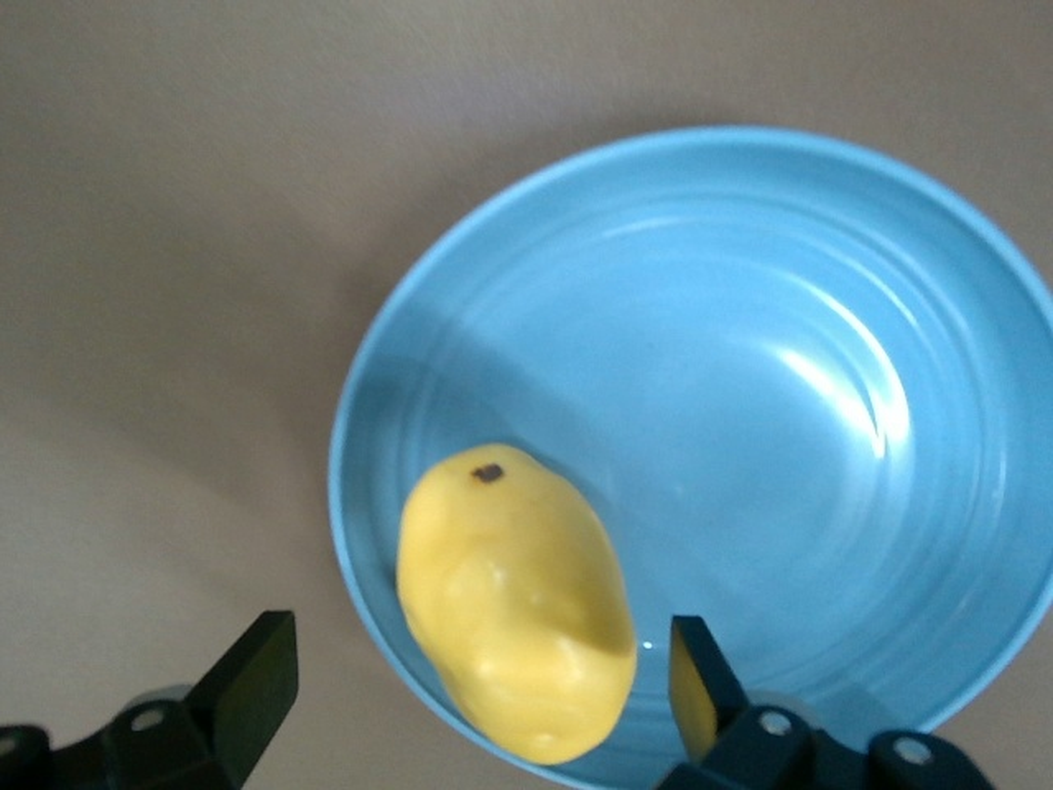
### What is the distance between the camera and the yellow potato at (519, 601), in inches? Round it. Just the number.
6

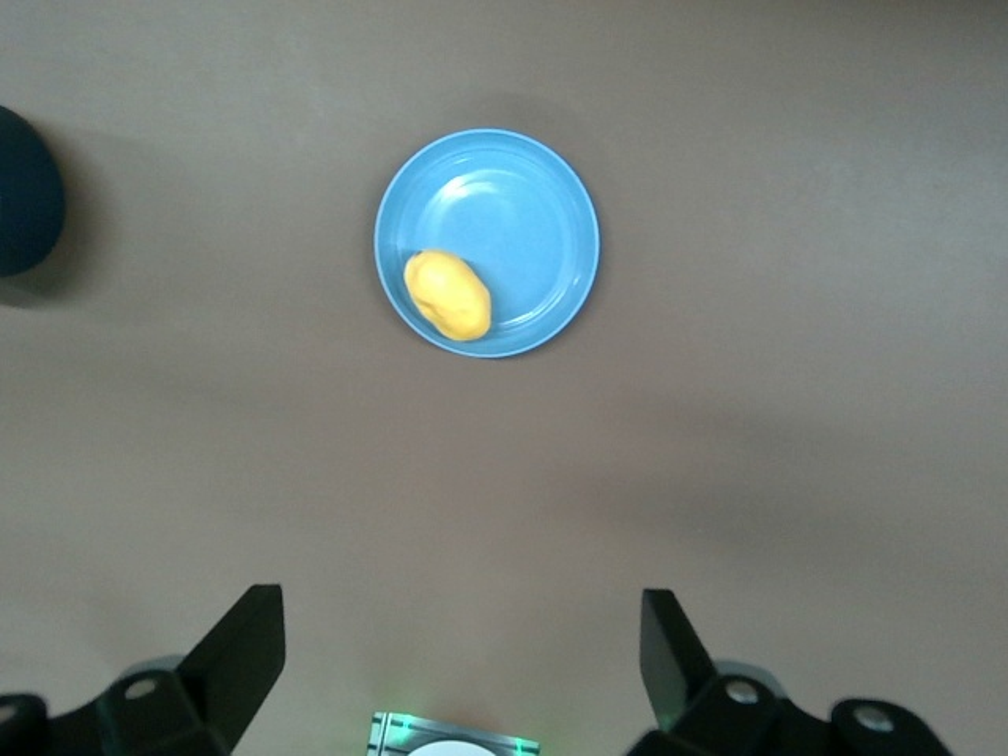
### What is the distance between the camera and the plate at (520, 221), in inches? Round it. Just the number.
22

